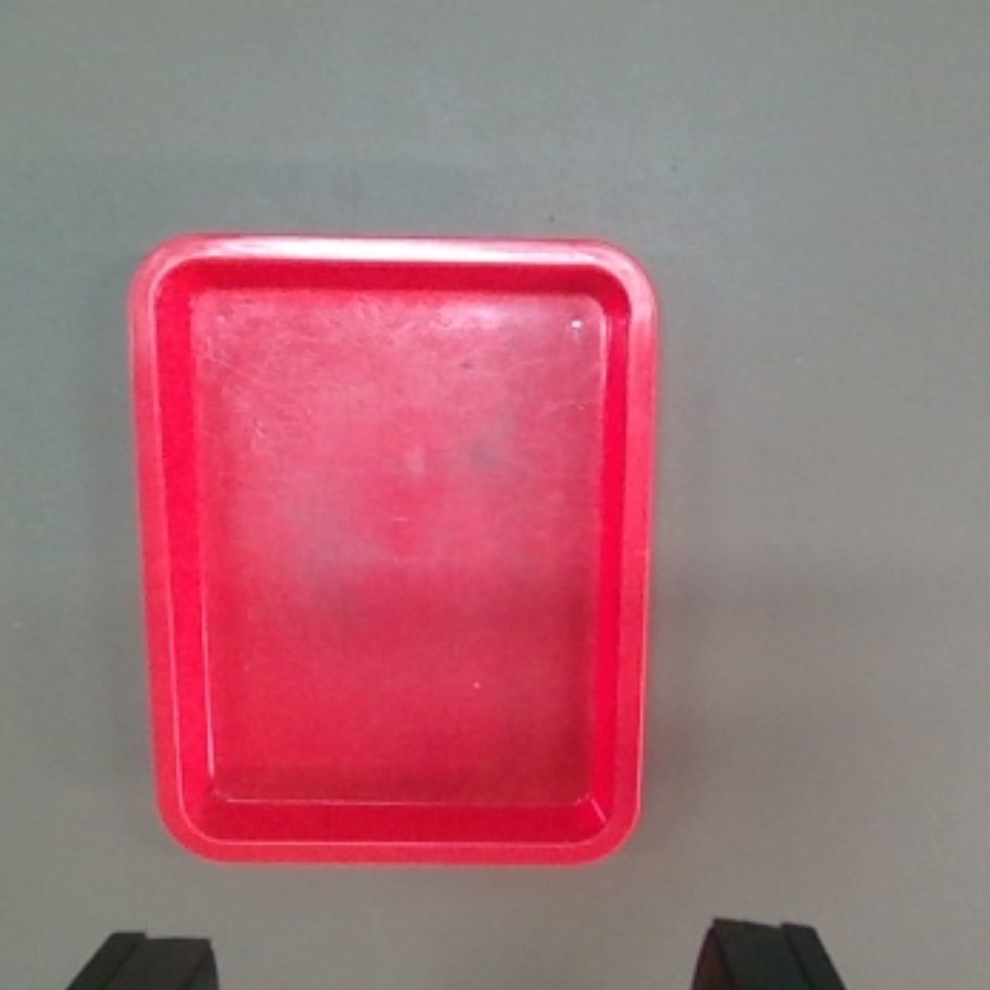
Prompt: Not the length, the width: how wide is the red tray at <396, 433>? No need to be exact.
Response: approx. 26 centimeters

